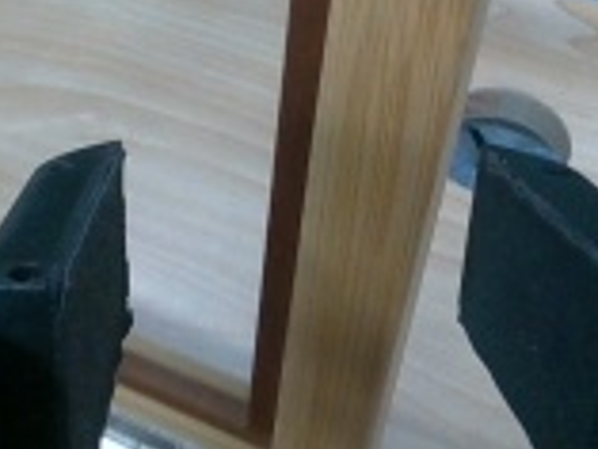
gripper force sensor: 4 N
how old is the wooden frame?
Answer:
i can't tell how old it is from a photo.
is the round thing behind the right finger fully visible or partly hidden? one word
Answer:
partly
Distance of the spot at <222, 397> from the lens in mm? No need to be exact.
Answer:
around 163 mm
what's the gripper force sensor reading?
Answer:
it's reading 4 N.
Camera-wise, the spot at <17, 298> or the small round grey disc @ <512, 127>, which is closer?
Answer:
the spot at <17, 298>
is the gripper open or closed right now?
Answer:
the gripper is open.
